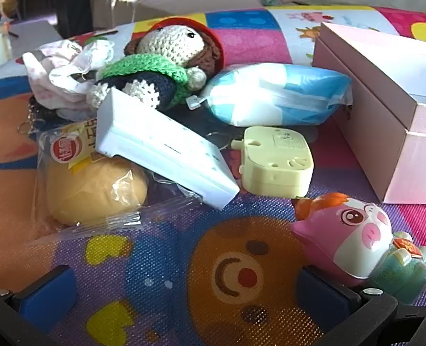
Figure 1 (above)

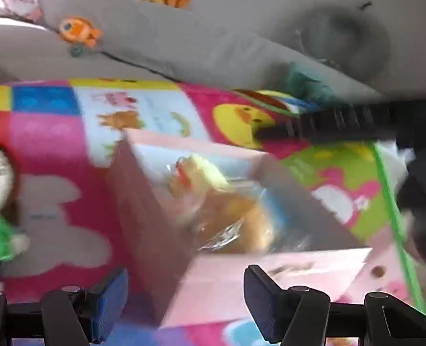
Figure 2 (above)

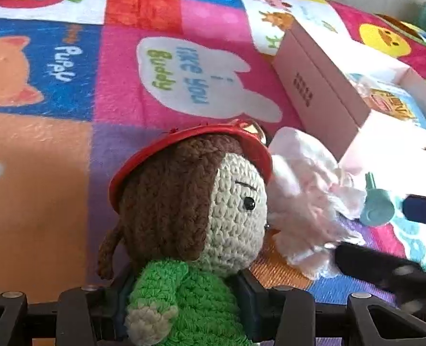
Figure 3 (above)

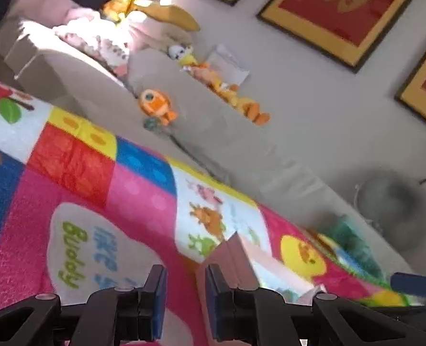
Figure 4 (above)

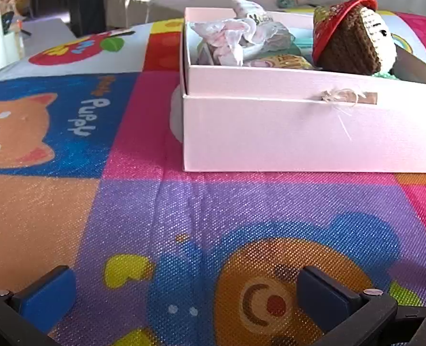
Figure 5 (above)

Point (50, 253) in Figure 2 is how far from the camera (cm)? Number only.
25
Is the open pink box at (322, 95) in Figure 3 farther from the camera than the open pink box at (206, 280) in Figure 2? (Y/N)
Y
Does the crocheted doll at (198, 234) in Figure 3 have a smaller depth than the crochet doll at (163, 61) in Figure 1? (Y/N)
Y
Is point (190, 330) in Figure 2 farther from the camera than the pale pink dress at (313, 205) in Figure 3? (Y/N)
Y
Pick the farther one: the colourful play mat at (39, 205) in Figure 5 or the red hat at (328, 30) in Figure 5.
red hat
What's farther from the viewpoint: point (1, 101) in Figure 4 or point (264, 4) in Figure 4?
point (264, 4) in Figure 4
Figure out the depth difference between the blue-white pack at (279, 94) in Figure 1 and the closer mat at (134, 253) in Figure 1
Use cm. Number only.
6
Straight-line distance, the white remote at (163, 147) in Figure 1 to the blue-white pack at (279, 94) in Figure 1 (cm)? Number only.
10
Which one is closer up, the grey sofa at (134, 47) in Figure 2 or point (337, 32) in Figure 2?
point (337, 32) in Figure 2
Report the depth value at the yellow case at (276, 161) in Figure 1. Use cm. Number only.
19
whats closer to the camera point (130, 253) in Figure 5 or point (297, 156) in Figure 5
point (130, 253) in Figure 5
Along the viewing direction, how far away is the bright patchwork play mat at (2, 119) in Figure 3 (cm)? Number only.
21
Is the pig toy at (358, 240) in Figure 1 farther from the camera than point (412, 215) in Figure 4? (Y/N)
N
